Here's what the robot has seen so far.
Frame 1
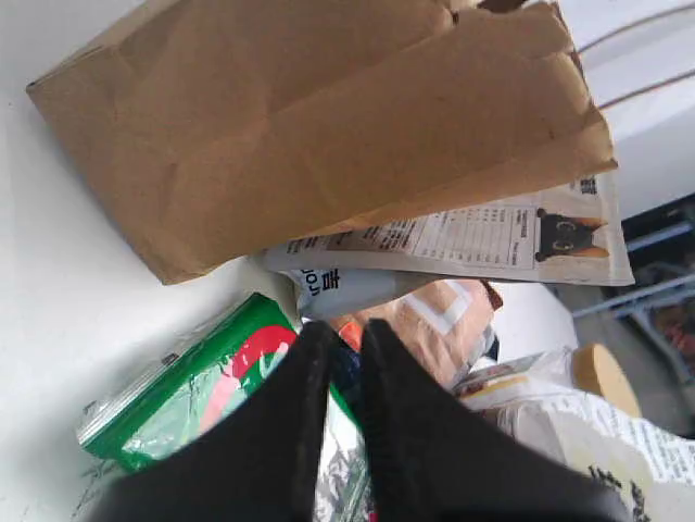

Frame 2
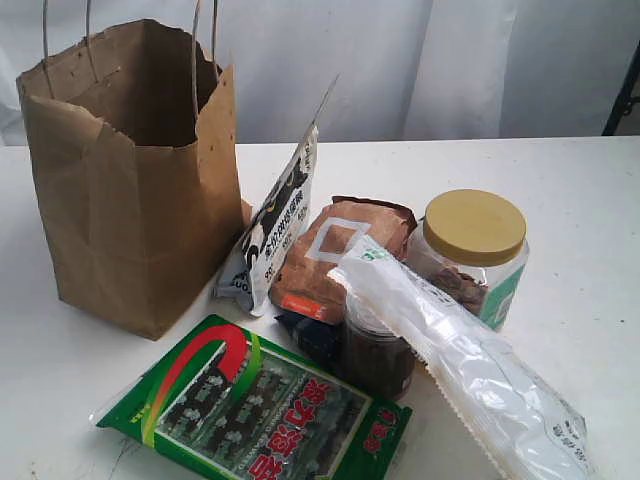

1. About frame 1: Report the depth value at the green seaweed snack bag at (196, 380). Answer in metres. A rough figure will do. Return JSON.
{"estimate_m": 0.29}
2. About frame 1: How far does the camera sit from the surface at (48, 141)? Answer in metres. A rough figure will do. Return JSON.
{"estimate_m": 0.31}
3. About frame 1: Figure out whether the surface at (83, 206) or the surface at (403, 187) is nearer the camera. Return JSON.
{"estimate": "surface at (403, 187)"}
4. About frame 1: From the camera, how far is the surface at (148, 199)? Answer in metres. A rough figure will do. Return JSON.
{"estimate_m": 0.29}
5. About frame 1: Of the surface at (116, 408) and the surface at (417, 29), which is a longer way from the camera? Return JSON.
{"estimate": "surface at (116, 408)"}
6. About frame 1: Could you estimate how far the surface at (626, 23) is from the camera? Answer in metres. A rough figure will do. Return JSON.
{"estimate_m": 0.76}
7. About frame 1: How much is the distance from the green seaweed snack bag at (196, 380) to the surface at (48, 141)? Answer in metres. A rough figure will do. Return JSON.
{"estimate_m": 0.16}
